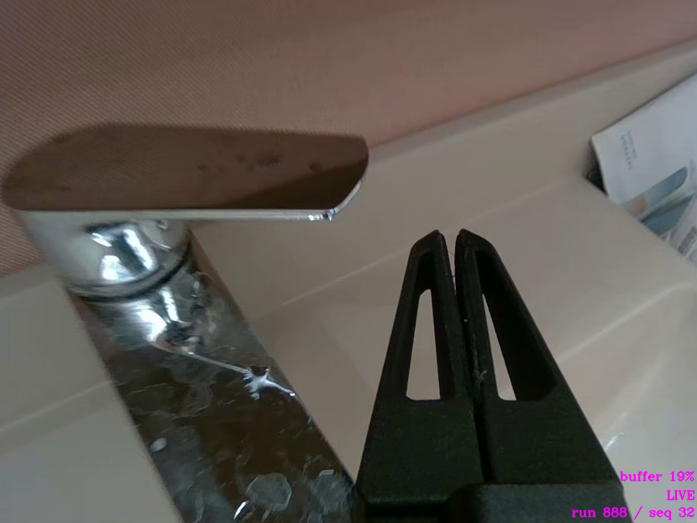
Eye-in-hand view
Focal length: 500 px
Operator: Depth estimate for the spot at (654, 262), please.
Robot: 0.332 m
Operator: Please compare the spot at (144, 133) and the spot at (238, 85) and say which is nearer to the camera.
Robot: The spot at (144, 133)
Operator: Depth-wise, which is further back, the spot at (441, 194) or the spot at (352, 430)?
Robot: The spot at (441, 194)
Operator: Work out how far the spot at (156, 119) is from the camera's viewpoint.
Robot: 0.245 m
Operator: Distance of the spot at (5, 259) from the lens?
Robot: 0.256 m
